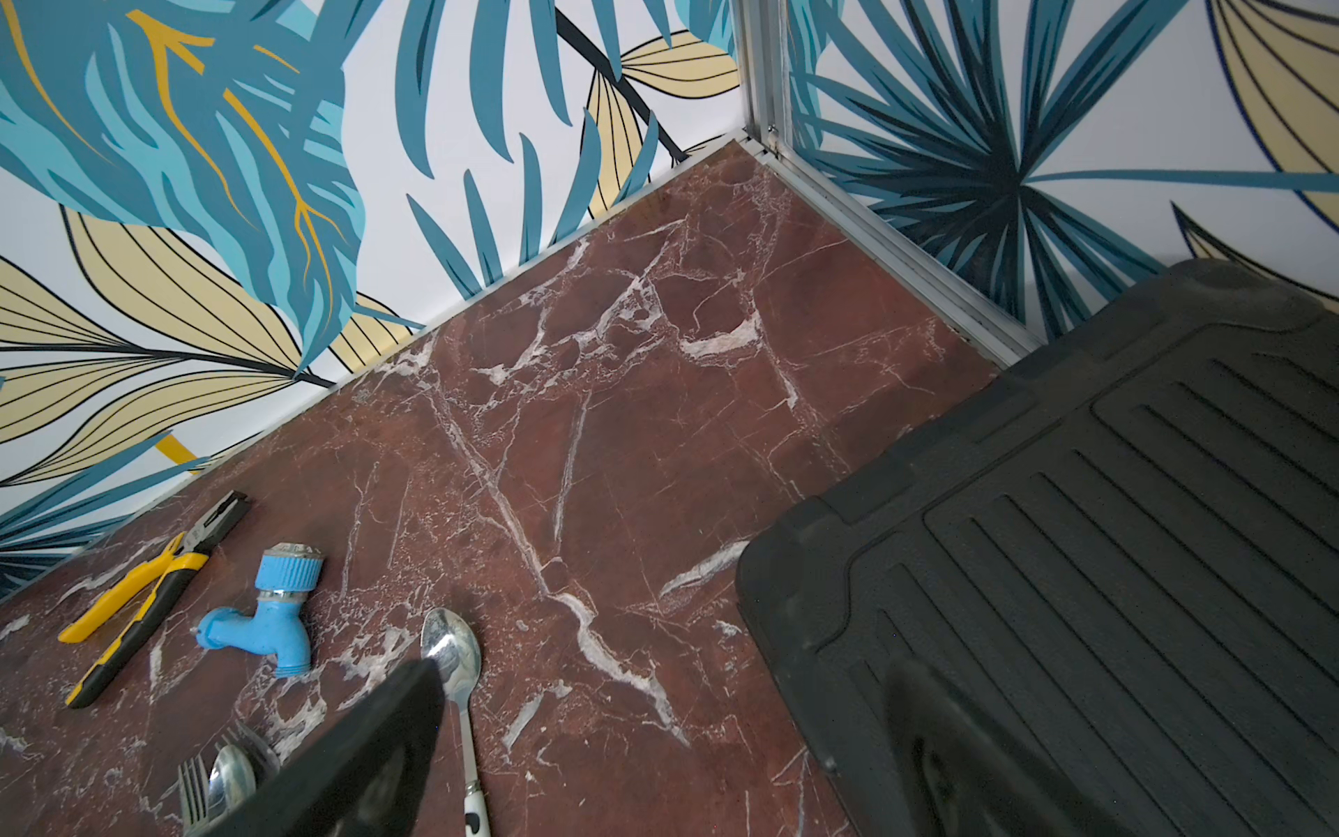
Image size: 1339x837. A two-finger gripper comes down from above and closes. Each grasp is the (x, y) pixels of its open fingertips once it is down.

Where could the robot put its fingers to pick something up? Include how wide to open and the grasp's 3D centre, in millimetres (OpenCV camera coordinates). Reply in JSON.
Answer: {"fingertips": [[257, 665], [319, 539]], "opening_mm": 86, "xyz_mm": [-280, 132, 356]}

